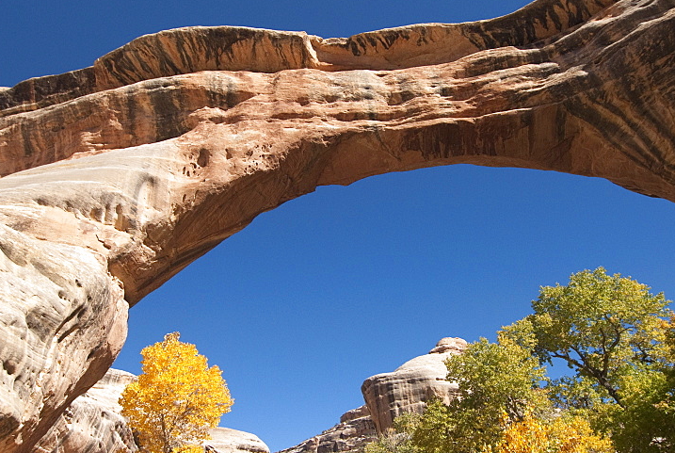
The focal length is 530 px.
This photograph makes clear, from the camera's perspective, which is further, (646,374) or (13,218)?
(646,374)

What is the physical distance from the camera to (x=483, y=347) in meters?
22.3

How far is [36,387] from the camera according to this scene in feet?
36.3

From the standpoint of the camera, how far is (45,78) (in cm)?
2451

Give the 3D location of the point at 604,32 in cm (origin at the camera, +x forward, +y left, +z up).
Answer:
(2074, -1071, 776)

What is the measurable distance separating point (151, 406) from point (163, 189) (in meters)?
7.76

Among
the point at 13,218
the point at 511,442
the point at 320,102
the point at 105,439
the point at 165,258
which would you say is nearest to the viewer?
the point at 511,442

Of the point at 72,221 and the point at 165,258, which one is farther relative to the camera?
the point at 165,258

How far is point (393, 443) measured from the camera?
29764mm

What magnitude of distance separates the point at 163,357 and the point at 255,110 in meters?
10.4

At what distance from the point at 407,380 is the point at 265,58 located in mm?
26683

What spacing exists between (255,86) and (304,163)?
13.9 ft

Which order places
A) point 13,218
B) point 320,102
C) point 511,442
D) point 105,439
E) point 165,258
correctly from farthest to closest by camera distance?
point 105,439 > point 320,102 > point 165,258 > point 13,218 > point 511,442

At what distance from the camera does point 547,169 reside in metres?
23.1

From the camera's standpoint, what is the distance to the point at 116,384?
41.5 metres

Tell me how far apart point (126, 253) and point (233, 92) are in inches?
370

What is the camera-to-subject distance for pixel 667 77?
1841 cm

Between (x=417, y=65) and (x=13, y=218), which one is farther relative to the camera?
(x=417, y=65)

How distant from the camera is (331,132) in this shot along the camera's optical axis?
21.4 meters

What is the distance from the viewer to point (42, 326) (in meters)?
11.4

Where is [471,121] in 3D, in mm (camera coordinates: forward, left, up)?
(21657, -5557, 4380)

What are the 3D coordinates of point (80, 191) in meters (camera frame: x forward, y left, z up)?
(16.17, 7.77, 1.06)

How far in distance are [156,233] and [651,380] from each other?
52.0 ft
